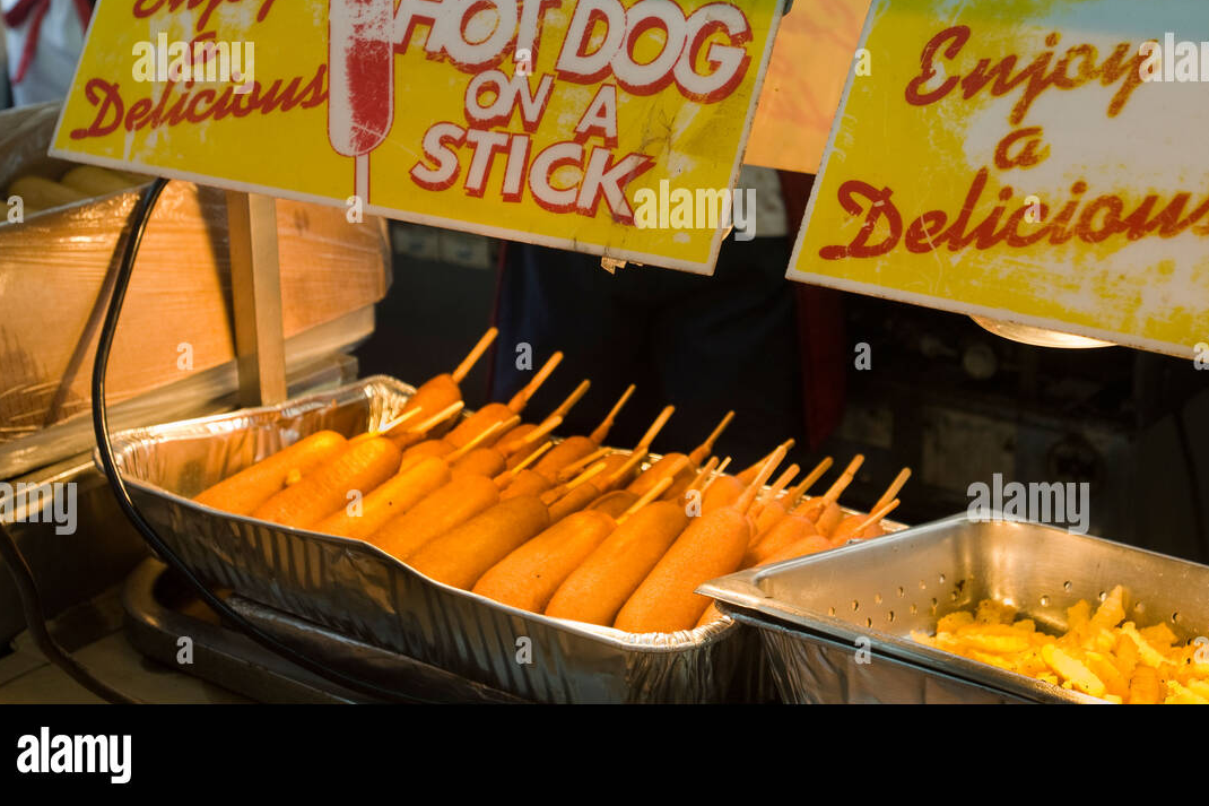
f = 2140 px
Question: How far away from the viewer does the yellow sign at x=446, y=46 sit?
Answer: Roughly 130.6 centimetres.

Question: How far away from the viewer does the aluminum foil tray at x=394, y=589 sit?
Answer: Roughly 137.5 centimetres.

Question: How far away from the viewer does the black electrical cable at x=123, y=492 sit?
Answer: Roughly 147.2 centimetres.

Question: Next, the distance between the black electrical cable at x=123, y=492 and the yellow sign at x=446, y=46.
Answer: 41.1 centimetres or so.

